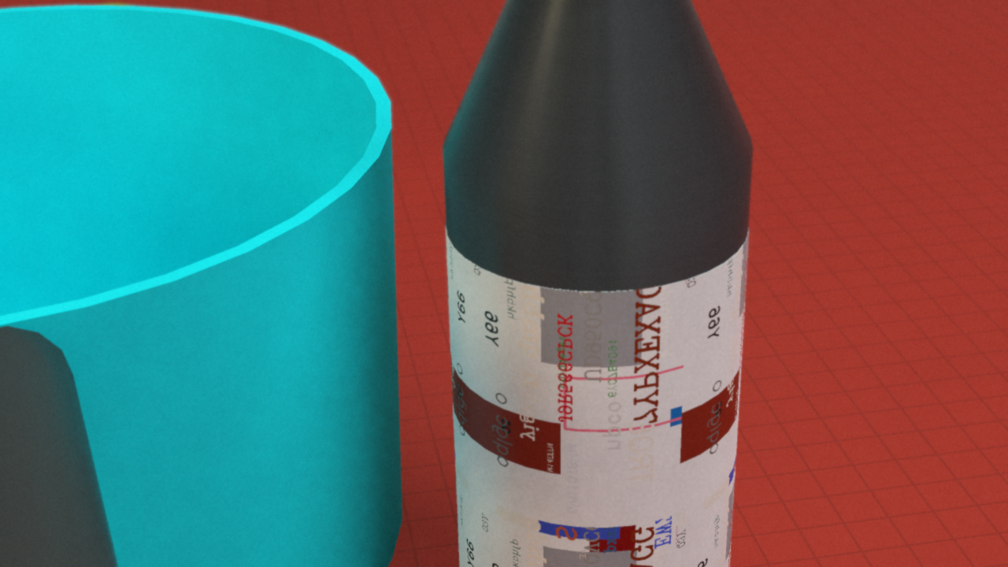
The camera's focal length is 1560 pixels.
Subtracting the depth of the spot at pixel (802,453) from that of the spot at pixel (441,186) gives 14.5cm.
The direct distance between the spot at pixel (234,190) and the spot at pixel (802,453) works out to 15.5cm.
Seen from the camera, the spot at pixel (464,392) lies at a depth of 28.1cm.
From where the picture was taken, the spot at pixel (646,450) is about 27.0cm away.
